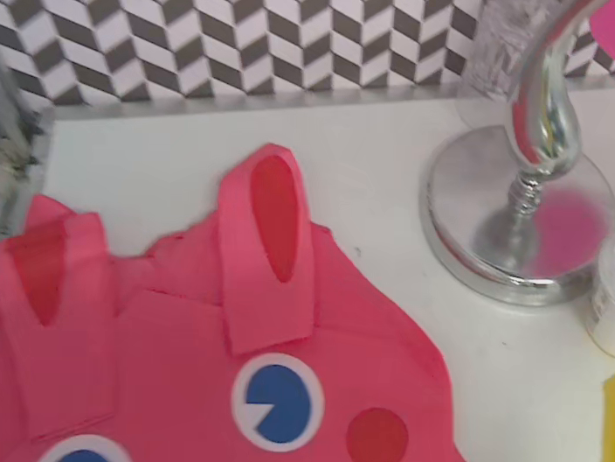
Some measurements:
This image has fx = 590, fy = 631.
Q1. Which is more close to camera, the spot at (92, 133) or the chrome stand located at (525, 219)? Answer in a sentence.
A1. That would be the chrome stand located at (525, 219).

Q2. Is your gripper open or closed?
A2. Can't tell; it's not visible

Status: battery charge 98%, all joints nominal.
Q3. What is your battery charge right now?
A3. 98%

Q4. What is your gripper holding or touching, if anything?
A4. I can't tell, because no part of my gripper is visible in the photo.

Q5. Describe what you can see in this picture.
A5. A pinkish-red fabric item with floppy ears, blue-and-white eyes and a red cheek spot lies on a white surface beside a shiny chrome stand, with a grey, black and white geometric pattern behind.

